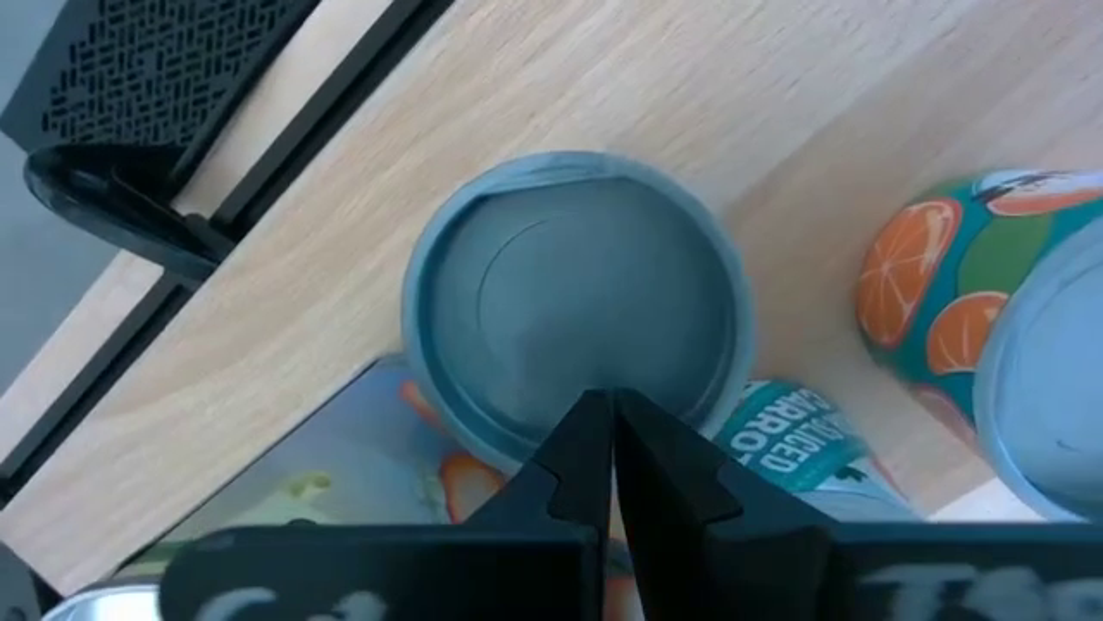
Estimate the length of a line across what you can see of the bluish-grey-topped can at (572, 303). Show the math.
Real span ≈ 6.6 cm
Edges: (403, 335), (742, 271)
Apparent span = √((742 − 403)² + (335 − 271)²) = 345 px
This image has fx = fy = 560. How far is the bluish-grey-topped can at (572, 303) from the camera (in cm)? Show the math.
Depth = focal length × real span / apparent span = 560 × 6.6 / 345 = 10.7 cm
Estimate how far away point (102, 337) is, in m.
0.23
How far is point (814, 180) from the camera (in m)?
0.14
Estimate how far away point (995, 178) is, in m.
0.13
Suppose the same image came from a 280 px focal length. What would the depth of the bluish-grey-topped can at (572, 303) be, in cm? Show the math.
Depth = focal length × real span / apparent span = 280 × 6.6 / 345 = 5.4 cm
